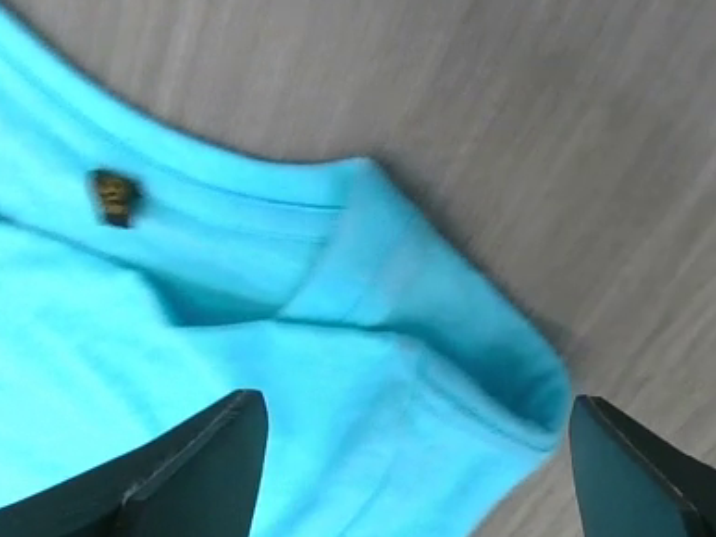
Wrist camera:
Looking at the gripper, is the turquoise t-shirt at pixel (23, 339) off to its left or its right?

Left

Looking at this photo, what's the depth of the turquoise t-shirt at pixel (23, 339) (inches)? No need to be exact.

11 inches

